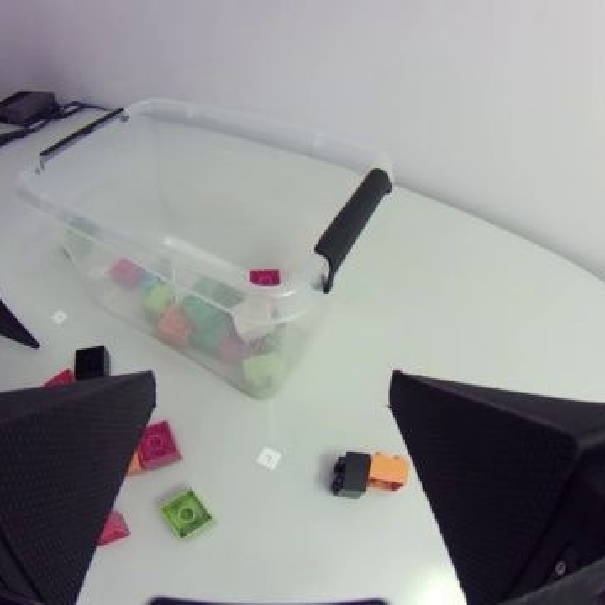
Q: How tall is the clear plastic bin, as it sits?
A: about 0.182 metres
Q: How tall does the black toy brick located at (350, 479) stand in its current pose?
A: about 0.032 metres
